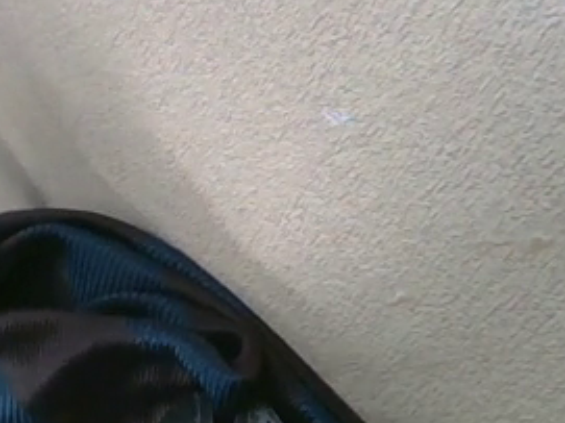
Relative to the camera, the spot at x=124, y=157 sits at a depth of 0.17 metres.
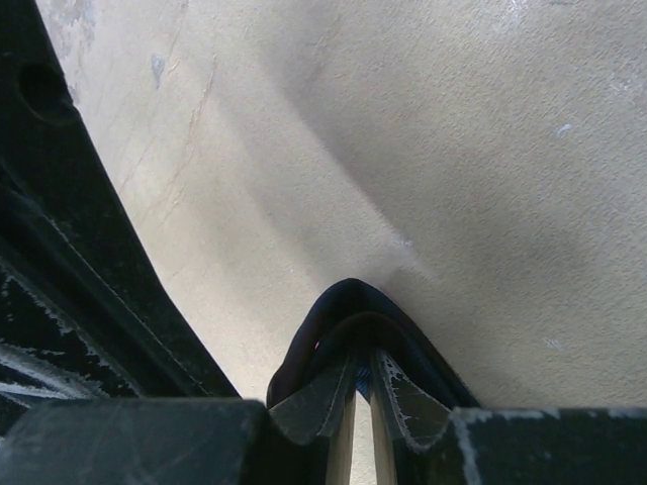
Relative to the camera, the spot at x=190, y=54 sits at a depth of 0.23 metres.
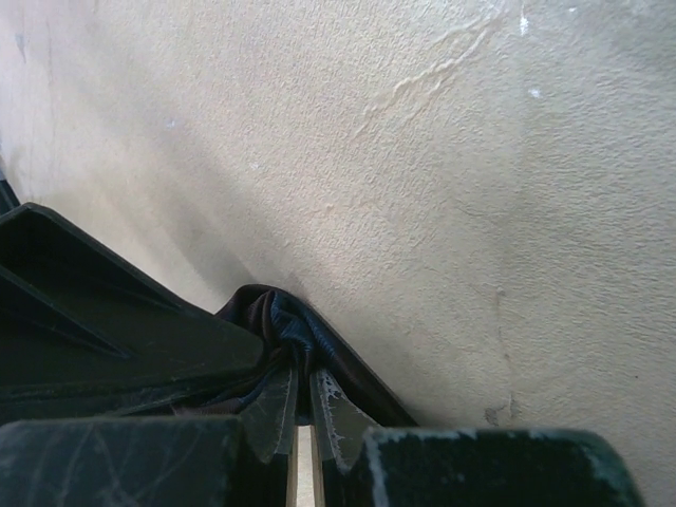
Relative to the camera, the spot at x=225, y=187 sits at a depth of 0.17 metres.
